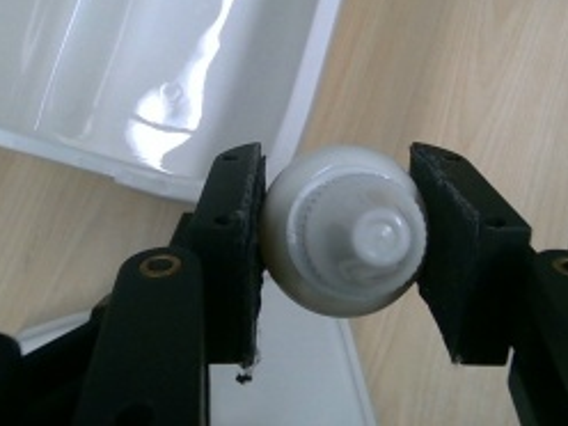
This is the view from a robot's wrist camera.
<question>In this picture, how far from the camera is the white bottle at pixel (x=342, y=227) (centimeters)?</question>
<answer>8.1 centimeters</answer>
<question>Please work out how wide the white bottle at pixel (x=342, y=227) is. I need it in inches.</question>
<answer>1.1 inches</answer>
